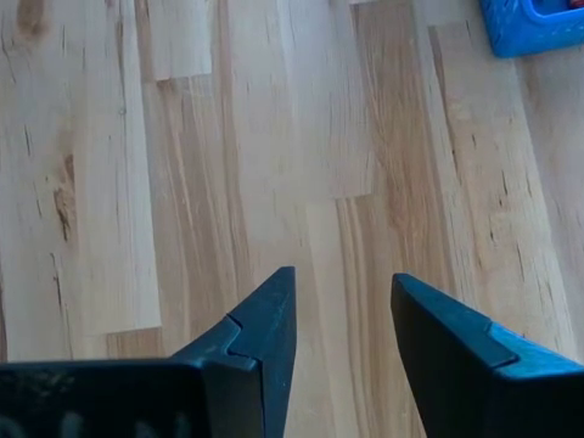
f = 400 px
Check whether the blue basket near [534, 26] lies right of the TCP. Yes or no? yes
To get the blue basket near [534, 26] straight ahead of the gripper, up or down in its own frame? Move up.
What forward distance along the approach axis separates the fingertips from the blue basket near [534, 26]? Around 10.4 centimeters to go.
